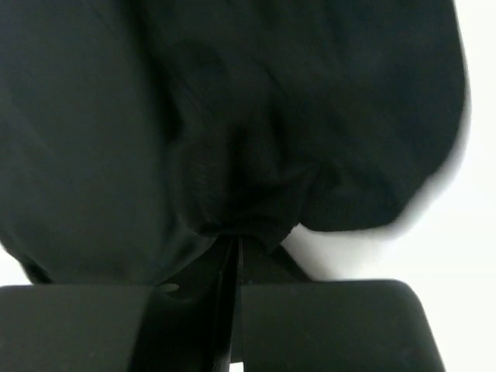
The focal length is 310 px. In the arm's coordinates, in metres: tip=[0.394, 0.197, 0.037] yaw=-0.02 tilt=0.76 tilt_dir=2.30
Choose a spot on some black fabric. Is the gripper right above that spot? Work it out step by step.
Black fabric: pixel (169, 125)
Where the gripper would land: (252, 219)
Offset right in the image ~ -0.046 m
Offset up in the image ~ 0.046 m
Image right, in the arm's axes = (cos(yaw), sin(yaw)) = (cos(-0.02), sin(-0.02)) = (1.000, -0.020)
Image up, in the arm's axes = (-sin(yaw), cos(yaw)) = (0.020, 1.000)
Move = offset right * image right + offset up * image up = -0.046 * (1.000, -0.020) + 0.046 * (0.020, 1.000) = (-0.045, 0.047) m
Goal = tip + move = (0.394, 0.197) + (-0.045, 0.047) = (0.349, 0.244) m
Length of the move = sqrt((-0.045)**2 + 0.047**2) = 0.065 m
Lined up (within 0.02 m)? 0.065 >= 0.02, so no
